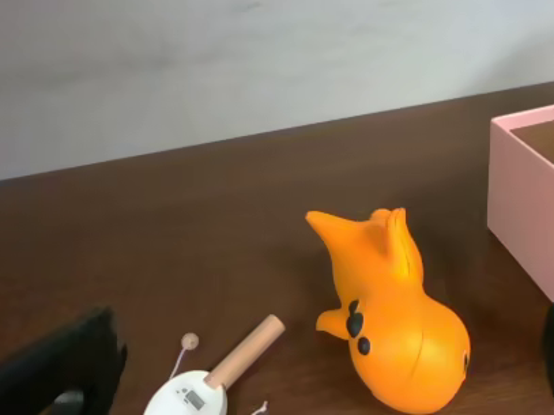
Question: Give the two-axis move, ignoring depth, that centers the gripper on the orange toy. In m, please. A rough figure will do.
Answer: Shift it 0.03m right and 0.10m down.

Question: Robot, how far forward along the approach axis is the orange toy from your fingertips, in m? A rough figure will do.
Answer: 0.09m in the pointing direction.

